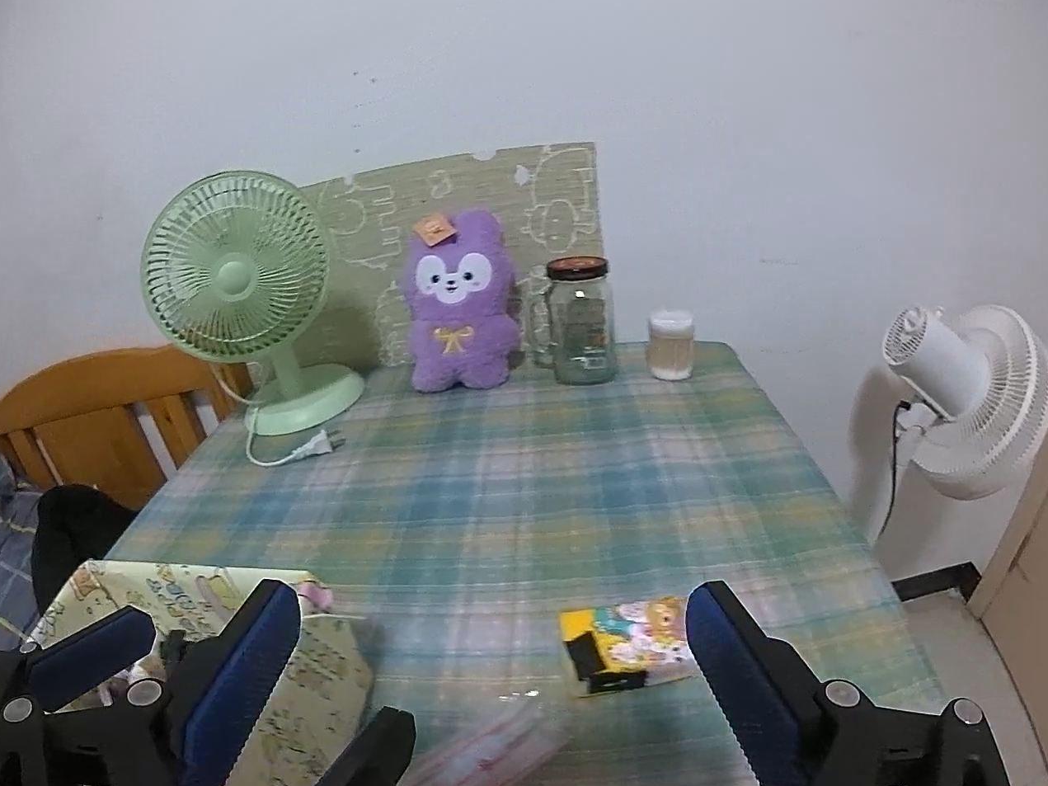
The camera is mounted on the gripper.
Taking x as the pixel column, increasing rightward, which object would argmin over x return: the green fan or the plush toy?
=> The green fan.
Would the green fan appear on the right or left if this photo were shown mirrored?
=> Right.
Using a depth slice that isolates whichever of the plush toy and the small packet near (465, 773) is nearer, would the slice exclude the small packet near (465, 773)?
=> No.
